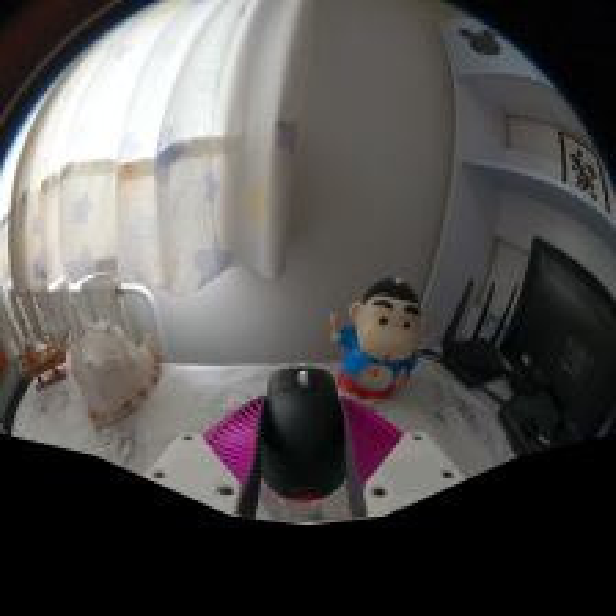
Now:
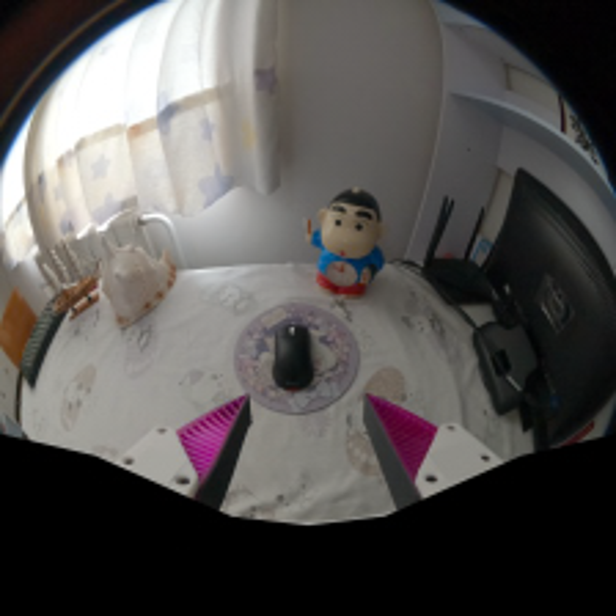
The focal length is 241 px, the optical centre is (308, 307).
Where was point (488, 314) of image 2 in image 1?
[503, 388]
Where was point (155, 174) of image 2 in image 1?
[141, 234]
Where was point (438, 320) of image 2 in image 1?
[466, 407]
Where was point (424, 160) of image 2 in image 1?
[432, 240]
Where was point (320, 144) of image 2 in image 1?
[332, 222]
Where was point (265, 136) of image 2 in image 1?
[278, 206]
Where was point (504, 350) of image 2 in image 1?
[532, 416]
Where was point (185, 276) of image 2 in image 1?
[174, 371]
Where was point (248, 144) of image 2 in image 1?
[256, 215]
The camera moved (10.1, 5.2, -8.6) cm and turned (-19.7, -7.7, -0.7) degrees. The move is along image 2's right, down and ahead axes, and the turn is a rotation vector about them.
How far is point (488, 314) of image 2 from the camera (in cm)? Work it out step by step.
Same point in image 1: (503, 388)
Lens distortion: too large to triangulate
Estimated depth: about 51.4 cm
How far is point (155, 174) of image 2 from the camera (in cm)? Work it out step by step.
Same point in image 1: (141, 234)
Lens distortion: too large to triangulate
Estimated depth: about 47.9 cm
